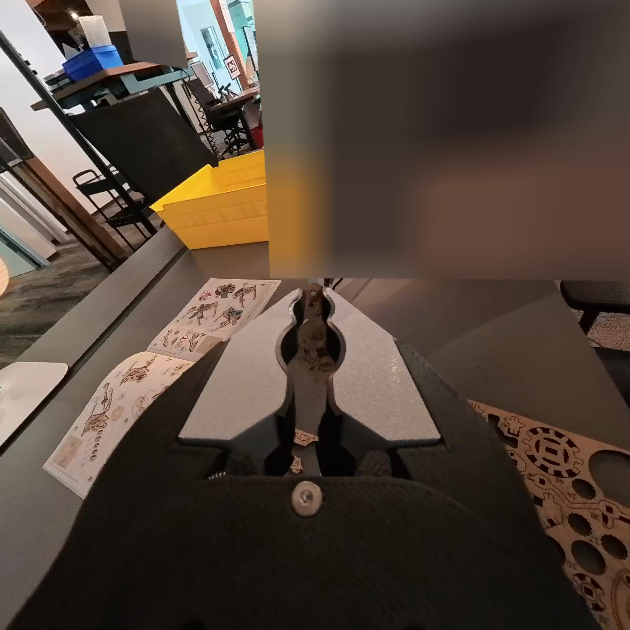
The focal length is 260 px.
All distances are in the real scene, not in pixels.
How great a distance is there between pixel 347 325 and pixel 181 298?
15.88 inches

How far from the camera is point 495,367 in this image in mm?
219

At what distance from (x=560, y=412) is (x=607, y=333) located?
1.098 meters

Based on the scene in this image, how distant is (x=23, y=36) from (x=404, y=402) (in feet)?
21.105

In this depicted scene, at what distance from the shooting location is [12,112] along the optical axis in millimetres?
3355

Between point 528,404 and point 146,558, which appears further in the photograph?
point 528,404

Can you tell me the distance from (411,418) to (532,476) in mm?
163

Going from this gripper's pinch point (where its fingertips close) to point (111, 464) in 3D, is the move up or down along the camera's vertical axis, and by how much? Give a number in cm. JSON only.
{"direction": "down", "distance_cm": 4.8}

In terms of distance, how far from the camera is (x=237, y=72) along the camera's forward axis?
4.800 meters

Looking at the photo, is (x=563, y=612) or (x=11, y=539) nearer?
(x=563, y=612)

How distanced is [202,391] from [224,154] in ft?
18.401

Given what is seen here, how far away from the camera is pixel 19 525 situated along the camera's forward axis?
235 mm

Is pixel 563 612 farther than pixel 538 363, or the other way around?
pixel 538 363

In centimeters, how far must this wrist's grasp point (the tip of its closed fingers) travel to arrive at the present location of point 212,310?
27.5

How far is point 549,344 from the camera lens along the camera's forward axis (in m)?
0.220

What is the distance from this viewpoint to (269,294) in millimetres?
374

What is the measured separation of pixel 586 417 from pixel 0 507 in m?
0.503

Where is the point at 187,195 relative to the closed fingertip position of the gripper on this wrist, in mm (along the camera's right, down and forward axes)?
(-270, -239, 409)

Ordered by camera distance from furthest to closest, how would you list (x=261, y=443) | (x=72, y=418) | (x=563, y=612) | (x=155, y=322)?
(x=155, y=322) > (x=72, y=418) > (x=261, y=443) > (x=563, y=612)

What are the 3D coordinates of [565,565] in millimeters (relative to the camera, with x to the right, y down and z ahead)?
(130, 130, 137)

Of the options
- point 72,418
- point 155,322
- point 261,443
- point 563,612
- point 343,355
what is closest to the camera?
point 563,612

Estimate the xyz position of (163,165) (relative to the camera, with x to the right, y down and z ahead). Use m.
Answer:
(-0.525, -0.518, 0.918)

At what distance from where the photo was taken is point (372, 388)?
0.253 ft

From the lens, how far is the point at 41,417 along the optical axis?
32.3cm

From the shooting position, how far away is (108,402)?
29.2 centimetres

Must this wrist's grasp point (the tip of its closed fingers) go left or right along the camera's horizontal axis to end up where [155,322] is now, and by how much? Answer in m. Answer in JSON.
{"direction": "left", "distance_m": 0.242}

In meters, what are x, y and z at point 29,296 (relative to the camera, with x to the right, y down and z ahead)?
(-2.889, -0.191, 2.673)
